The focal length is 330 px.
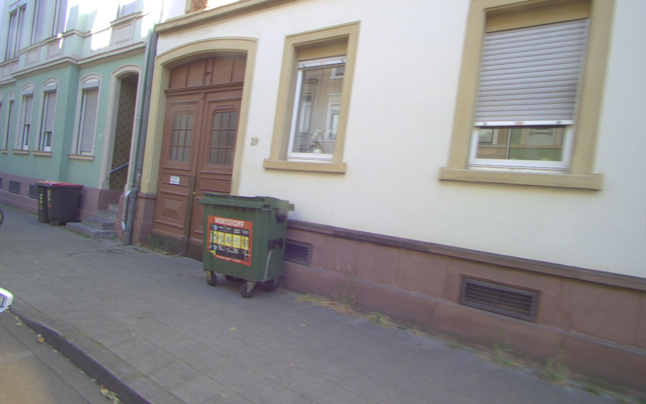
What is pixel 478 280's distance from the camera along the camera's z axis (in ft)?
12.3

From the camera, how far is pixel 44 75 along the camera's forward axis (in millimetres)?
10430

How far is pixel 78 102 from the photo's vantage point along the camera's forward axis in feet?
31.2

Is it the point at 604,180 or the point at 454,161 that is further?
the point at 454,161

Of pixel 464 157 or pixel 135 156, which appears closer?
pixel 464 157

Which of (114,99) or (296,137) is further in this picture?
(114,99)

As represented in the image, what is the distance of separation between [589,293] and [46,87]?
45.9 feet

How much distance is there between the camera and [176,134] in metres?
7.74

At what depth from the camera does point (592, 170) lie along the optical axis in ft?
10.8

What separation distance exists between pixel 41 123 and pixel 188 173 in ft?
23.6

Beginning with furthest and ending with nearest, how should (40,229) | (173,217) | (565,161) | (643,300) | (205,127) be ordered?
1. (40,229)
2. (173,217)
3. (205,127)
4. (565,161)
5. (643,300)

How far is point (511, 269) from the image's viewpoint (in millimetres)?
3567

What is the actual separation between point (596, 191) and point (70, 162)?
11.8 m

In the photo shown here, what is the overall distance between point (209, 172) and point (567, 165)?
573cm

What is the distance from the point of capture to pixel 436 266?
13.0 ft

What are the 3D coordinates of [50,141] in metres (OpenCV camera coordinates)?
(-8.74, -2.12, 10.60)

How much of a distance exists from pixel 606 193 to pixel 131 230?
26.6 feet

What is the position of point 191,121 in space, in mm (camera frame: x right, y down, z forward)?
(-3194, -2065, 7960)

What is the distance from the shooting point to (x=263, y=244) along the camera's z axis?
174 inches

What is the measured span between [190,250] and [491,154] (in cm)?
563

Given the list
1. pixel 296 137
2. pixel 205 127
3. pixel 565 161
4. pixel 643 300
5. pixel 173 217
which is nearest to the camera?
pixel 643 300

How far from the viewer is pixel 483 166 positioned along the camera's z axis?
4.03 m

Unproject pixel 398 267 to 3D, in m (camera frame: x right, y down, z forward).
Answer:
(0.94, 0.69, 4.22)
